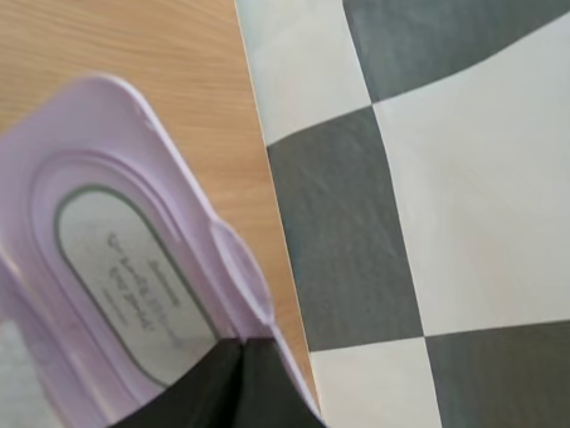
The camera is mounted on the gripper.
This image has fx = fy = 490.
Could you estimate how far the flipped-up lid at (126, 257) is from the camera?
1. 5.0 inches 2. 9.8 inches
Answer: 1. 5.0 inches
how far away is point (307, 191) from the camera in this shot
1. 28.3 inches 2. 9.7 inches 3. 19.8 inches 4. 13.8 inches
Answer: 4. 13.8 inches
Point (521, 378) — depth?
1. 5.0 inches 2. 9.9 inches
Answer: 2. 9.9 inches
